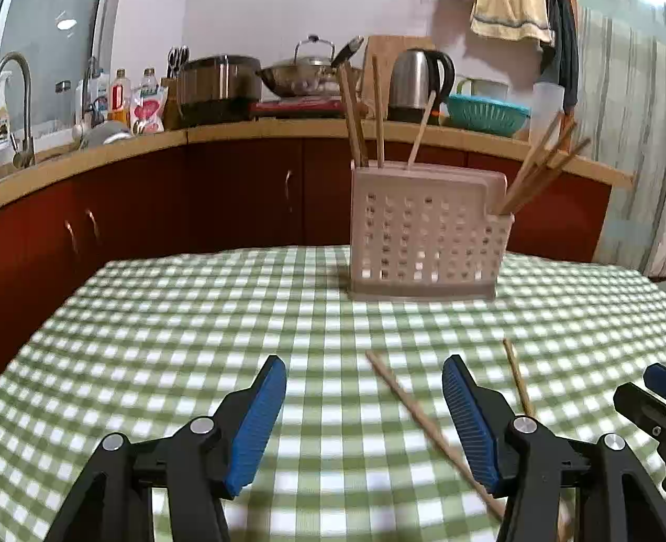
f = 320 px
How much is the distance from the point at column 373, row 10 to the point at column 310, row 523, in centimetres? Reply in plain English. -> The distance of the point at column 373, row 10 from the point at column 310, row 523 is about 142.0 cm.
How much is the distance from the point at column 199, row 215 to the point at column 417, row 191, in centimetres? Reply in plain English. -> The distance of the point at column 199, row 215 from the point at column 417, row 191 is about 75.6 cm.
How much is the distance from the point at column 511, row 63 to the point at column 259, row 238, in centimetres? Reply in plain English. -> The distance of the point at column 511, row 63 from the point at column 259, row 238 is about 109.4 cm.
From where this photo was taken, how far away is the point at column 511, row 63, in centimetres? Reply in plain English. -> The depth of the point at column 511, row 63 is 88.3 cm.
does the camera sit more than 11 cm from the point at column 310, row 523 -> Yep.
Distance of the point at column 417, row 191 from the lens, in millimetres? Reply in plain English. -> The point at column 417, row 191 is at a depth of 301 mm.
